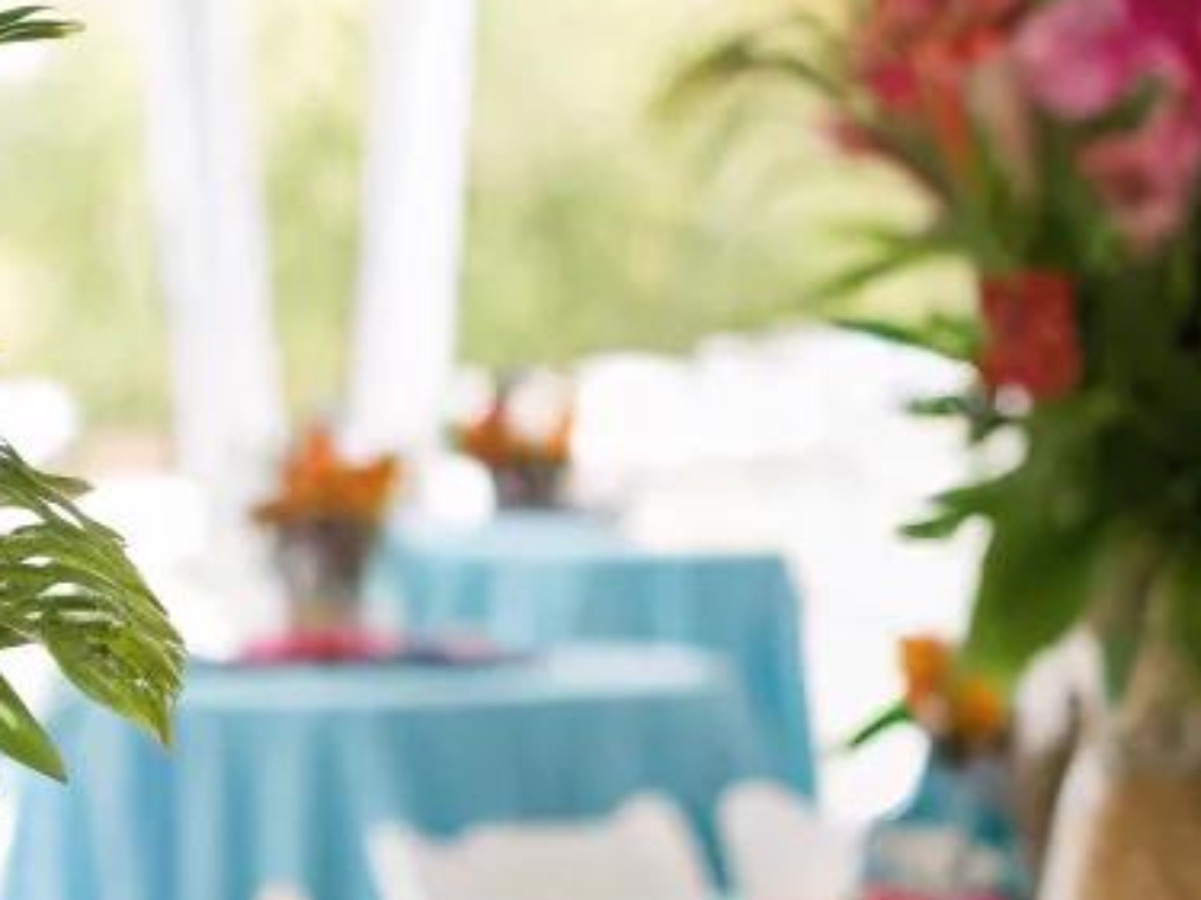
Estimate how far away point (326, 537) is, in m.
9.945
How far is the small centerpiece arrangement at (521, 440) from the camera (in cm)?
1252.3
